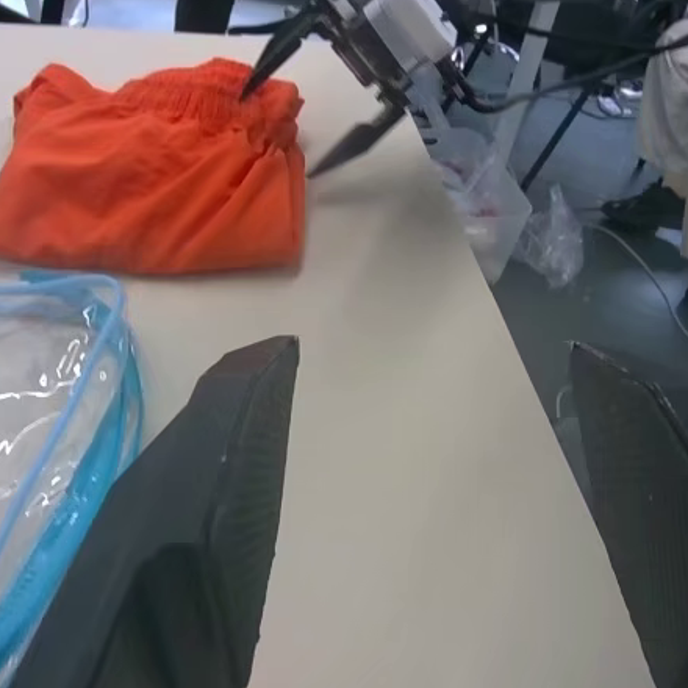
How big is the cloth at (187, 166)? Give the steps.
Real span: about 16.9 cm
Edges: (3, 166), (304, 166)
Span in pixels = 304 - 3 = 301 px
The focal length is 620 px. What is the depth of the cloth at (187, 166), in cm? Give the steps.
Depth = focal length * real span / span in pixels = 620 * 16.9 / 301 = 34.8 cm
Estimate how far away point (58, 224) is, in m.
0.329
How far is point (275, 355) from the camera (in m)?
0.085
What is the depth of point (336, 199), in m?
0.395
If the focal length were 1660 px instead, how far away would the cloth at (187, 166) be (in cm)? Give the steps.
Depth = focal length * real span / span in pixels = 1660 * 16.9 / 301 = 93.2 cm
